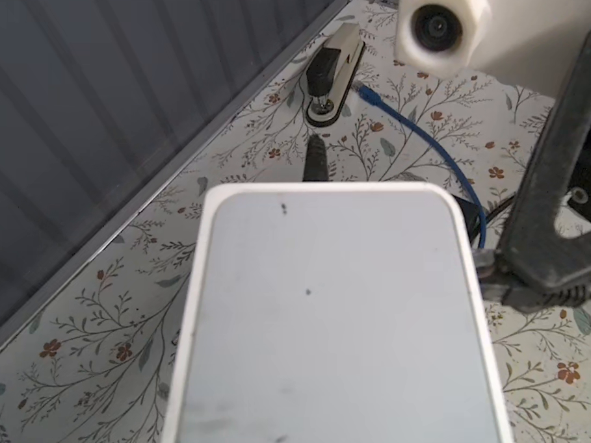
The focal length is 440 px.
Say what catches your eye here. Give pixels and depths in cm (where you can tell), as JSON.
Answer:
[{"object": "stapler", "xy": [333, 72], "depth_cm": 52.7}, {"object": "plug", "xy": [487, 262]}, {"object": "switch", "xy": [337, 395], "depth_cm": 8.9}, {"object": "thin blue cable", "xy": [431, 142]}]

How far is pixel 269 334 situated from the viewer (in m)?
0.097

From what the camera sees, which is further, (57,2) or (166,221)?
(166,221)

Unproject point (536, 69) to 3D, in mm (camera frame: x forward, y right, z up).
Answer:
(164, 94, 55)

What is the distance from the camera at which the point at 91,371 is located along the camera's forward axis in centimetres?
42.2

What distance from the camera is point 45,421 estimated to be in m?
0.402

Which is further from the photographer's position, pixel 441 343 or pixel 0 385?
pixel 0 385

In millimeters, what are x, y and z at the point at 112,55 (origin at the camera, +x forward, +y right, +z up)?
(478, -184, 157)

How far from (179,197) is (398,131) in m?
0.267

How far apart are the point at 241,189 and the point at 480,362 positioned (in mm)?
73

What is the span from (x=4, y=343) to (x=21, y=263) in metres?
0.077

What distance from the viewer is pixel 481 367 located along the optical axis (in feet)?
0.294

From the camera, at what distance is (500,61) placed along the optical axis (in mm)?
170

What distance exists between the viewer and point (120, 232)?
50.9 cm

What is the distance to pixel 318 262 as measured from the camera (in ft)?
0.353

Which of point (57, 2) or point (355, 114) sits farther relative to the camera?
point (355, 114)

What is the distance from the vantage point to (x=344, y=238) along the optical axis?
4.39 inches

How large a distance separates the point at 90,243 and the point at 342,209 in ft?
1.542
